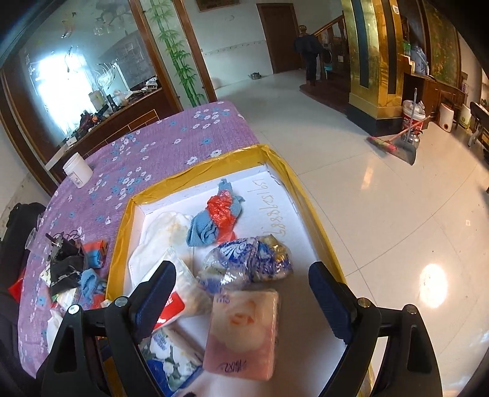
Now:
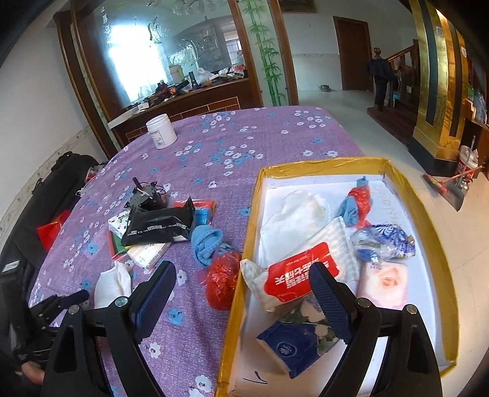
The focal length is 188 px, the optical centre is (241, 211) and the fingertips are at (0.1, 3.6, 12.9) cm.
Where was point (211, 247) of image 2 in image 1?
[90, 289]
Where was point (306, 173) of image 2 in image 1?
[173, 189]
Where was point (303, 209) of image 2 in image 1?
[158, 237]
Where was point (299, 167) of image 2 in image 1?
[163, 186]
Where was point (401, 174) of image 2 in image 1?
[279, 160]
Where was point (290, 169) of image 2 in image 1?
[155, 191]
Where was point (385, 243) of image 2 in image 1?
[232, 269]
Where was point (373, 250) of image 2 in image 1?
[219, 279]
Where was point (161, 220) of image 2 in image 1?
[64, 270]
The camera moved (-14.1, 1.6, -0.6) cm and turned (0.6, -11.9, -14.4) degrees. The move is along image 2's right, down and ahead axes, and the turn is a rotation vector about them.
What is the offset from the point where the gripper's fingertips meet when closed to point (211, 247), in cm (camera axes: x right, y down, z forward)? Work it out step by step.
In image 1: (90, 289)
Lens distortion: too large to triangulate
Depth by eye: about 21.1 cm
Right of the camera: about -3.4 cm
Down from the camera: about 4.2 cm
From the fingertips = (right, down, depth) - fingertips = (-3.4, 4.2, 21.1) - (0.1, 3.6, 12.9) = (-3.5, 0.6, 8.2) cm
Would the fingertips close on that exact spot? no
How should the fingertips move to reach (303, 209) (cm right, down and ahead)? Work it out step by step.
In image 1: (158, 237)
Lens distortion: too large to triangulate
Depth by eye: about 23.6 cm
Right of the camera: about 8.1 cm
Down from the camera: about -0.3 cm
From the fingertips = (right, down, depth) - fingertips = (8.1, -0.3, 23.6) - (0.1, 3.6, 12.9) = (8.0, -3.9, 10.7) cm
Would the fingertips close on that exact spot? no
